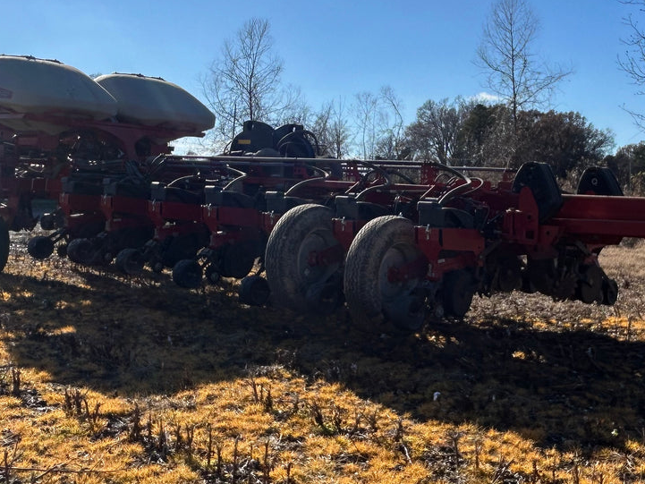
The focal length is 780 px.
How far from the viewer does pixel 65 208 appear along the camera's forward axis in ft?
32.6

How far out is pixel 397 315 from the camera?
20.5 ft

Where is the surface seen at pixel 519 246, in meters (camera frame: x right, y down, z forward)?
(1.73, 0.04, 6.82)

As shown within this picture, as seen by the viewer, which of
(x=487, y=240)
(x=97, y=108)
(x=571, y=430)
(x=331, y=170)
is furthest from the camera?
(x=97, y=108)

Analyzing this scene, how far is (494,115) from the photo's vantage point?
103 ft

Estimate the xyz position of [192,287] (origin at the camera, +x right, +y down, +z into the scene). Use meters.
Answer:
(-1.51, 0.52, 9.53)

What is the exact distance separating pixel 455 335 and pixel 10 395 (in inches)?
146

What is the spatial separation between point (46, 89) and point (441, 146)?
22.7m

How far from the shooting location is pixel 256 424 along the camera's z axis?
4706mm

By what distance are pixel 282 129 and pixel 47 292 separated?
4.24 metres

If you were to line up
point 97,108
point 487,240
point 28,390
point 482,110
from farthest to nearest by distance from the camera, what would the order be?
point 482,110
point 97,108
point 487,240
point 28,390

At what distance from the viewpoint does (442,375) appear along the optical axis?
19.2ft

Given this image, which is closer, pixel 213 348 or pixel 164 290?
pixel 213 348

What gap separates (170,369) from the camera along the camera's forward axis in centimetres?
605

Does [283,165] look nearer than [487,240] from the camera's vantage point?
No

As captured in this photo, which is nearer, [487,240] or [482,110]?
[487,240]

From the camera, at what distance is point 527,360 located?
246 inches

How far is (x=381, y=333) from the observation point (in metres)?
7.25

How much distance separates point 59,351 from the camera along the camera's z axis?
21.3 feet

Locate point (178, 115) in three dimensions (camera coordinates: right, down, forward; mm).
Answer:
(-2131, -1894, 11743)

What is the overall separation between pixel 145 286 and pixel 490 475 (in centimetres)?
679

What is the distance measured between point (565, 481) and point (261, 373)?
2.71m

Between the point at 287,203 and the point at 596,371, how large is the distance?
10.8 ft
